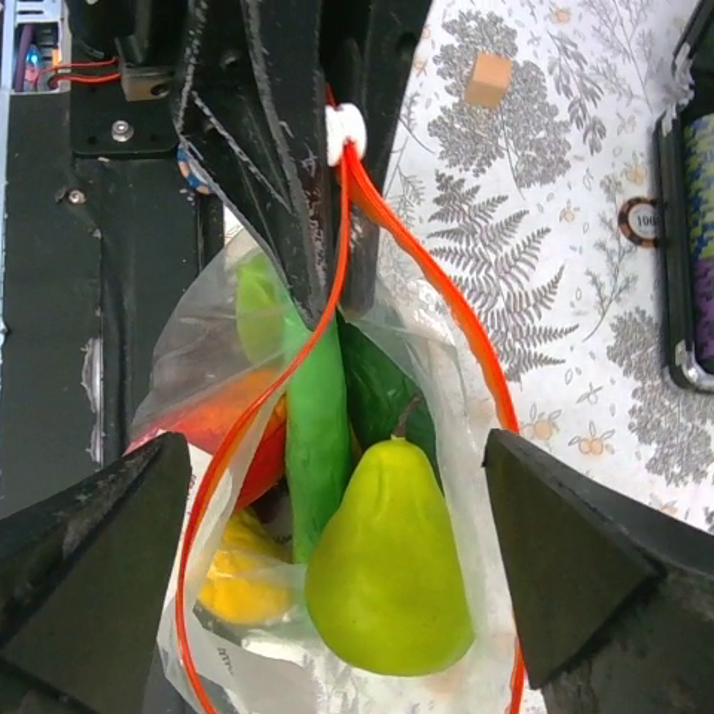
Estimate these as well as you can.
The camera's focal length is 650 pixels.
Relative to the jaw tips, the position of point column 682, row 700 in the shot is lower.
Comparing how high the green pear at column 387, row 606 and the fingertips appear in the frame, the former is lower.
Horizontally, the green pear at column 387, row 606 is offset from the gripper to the right.
